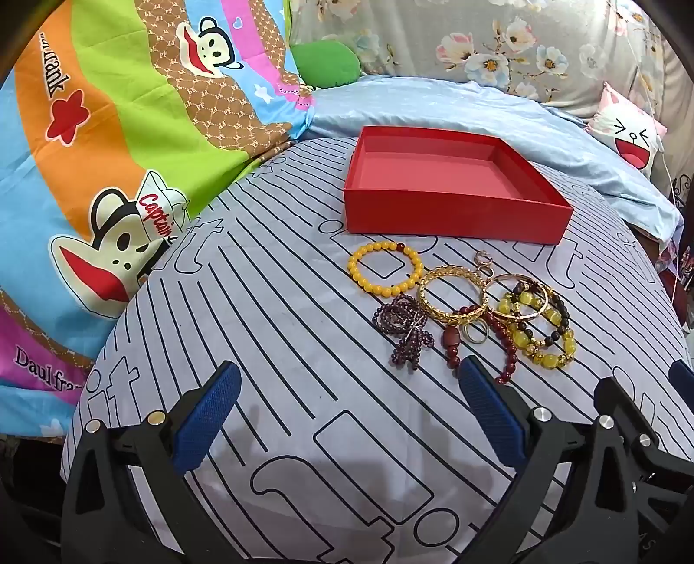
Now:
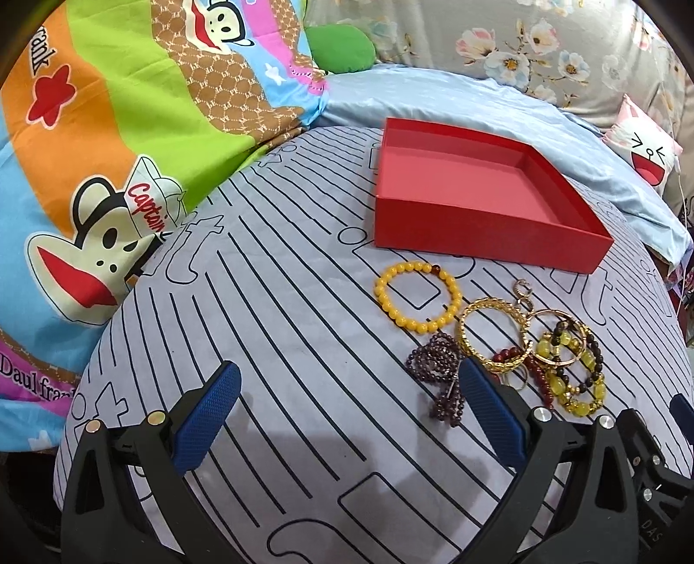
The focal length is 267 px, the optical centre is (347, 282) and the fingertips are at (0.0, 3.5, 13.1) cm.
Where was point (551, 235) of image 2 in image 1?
[508, 208]
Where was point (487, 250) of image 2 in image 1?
[449, 229]
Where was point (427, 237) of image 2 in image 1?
[392, 221]
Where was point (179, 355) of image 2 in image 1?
[187, 331]
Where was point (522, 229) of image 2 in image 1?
[479, 205]
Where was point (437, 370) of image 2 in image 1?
[397, 322]
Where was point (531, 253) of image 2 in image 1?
[492, 228]
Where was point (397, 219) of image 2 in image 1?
[364, 207]
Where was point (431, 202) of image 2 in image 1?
[389, 190]
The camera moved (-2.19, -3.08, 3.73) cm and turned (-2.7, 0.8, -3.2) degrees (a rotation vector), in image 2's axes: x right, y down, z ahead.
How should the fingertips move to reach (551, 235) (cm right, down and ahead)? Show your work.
Match in image 1: (508, 208)
Lens distortion: too large to triangulate
Depth: about 17.3 cm
Right of the camera: about 17.1 cm
Down from the camera: about -3.9 cm
Offset = (right, down, depth) - fingertips = (17.1, -3.9, 17.3) - (0.0, 3.5, 13.1) = (17.1, -7.4, 4.2) cm
If I closed now, would that point be between the fingertips? no
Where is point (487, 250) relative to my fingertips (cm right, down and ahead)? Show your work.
Match in image 1: (449, 229)
Lens distortion: too large to triangulate
Depth: about 20.2 cm
Right of the camera: about 11.8 cm
Down from the camera: about -2.6 cm
Offset = (right, down, depth) - fingertips = (11.8, -2.6, 20.2) - (0.0, 3.5, 13.1) = (11.8, -6.1, 7.1) cm
If I closed now, would that point be between the fingertips? no
